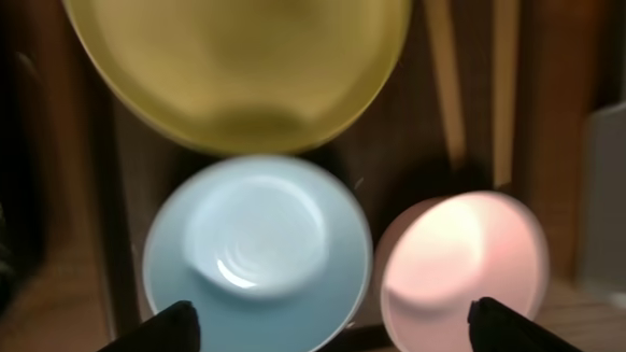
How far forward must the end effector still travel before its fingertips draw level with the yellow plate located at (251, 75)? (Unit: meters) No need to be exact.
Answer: ~0.15 m
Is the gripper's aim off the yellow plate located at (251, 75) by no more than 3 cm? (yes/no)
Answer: no
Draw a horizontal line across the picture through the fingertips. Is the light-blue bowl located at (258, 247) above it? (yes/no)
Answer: yes
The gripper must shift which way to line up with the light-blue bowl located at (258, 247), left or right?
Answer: left
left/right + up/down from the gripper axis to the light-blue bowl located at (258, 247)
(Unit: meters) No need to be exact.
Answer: 0.05 m to the left, then 0.06 m down
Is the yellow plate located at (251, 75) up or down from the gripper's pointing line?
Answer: up
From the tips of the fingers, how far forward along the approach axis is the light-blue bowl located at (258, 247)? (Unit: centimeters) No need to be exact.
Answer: ~12 cm
